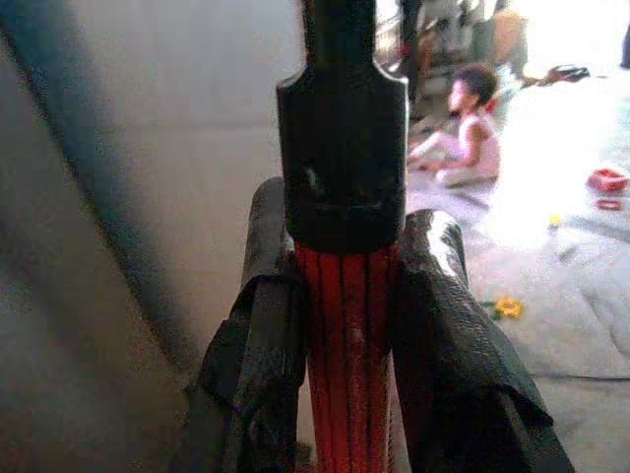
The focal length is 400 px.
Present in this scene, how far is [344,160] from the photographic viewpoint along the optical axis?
0.062 meters

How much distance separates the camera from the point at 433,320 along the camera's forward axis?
0.216 feet

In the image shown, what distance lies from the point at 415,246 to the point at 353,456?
5.8cm

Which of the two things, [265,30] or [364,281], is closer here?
[364,281]

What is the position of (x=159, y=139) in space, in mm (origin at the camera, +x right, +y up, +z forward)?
(-204, 125, 513)

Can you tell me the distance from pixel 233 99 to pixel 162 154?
0.142 metres

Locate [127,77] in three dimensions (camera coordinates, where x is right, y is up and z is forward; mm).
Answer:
(-230, 191, 479)

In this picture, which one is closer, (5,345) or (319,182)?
(319,182)

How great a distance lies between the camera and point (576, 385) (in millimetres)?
920

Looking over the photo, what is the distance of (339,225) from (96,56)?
0.537 m

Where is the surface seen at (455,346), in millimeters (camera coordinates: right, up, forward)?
(21, -17, 60)

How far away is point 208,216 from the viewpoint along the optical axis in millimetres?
560

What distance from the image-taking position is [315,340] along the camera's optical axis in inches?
3.30

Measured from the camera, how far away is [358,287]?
72 millimetres

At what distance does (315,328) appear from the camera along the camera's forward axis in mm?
81

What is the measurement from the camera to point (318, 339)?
0.272ft

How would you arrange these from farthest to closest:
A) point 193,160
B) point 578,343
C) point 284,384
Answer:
point 578,343 > point 193,160 > point 284,384

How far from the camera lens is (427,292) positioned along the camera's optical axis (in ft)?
0.234

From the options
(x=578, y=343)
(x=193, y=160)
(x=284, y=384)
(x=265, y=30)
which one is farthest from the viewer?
(x=578, y=343)

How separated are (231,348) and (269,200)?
0.039 m

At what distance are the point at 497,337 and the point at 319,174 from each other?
38 millimetres

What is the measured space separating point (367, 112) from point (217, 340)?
0.045 m

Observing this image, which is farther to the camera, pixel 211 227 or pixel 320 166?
pixel 211 227
